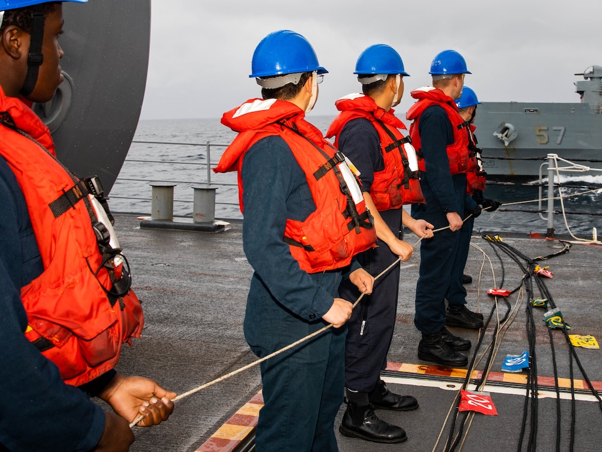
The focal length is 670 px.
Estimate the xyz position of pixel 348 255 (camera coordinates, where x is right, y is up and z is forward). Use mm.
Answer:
(187, -115, 2578)

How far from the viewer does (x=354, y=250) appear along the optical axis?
2623mm

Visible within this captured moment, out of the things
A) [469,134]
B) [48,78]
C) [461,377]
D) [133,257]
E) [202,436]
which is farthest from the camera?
[133,257]

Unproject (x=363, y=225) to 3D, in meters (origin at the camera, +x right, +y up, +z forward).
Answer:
(0.25, 0.00, 2.66)

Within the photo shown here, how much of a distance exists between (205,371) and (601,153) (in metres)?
33.6

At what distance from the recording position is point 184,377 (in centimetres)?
428

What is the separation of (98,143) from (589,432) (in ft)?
10.0

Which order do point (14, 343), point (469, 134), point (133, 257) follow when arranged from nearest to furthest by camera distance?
1. point (14, 343)
2. point (469, 134)
3. point (133, 257)

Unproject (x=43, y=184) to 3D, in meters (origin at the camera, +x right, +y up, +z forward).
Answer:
(-0.53, 0.09, 1.46)

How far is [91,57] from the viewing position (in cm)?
352

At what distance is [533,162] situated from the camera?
118 feet

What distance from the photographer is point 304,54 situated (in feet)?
8.56

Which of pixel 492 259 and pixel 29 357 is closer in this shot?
pixel 29 357

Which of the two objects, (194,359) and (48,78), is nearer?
(48,78)

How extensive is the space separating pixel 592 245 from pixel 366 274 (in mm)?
6961

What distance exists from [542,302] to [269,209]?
13.6 ft

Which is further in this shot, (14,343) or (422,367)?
(422,367)

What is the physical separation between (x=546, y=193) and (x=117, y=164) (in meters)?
37.4

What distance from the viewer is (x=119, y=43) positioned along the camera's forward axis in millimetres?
3648

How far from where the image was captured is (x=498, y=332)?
5.07 metres

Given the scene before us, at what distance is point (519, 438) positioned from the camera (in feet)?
10.7

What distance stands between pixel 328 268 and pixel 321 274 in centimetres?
7

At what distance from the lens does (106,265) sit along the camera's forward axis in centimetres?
158
